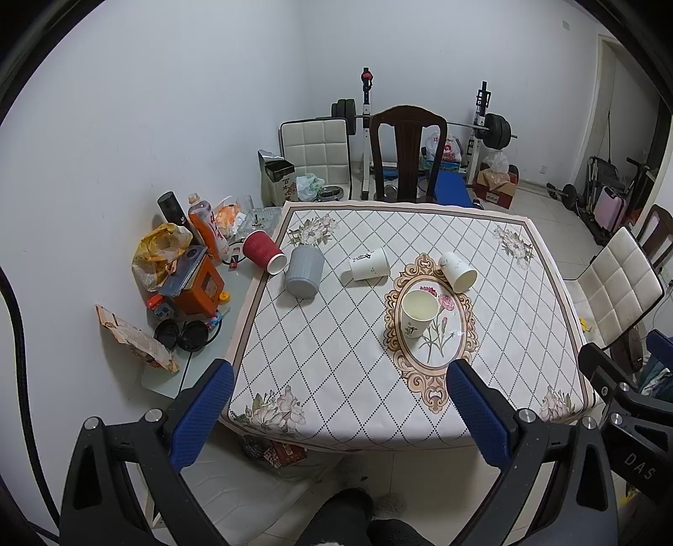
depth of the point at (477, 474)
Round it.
Close to 81 cm.
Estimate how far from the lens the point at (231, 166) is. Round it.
About 92 cm.
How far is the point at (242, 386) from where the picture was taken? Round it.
The depth is 48 cm.
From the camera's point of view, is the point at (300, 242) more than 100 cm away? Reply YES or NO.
NO
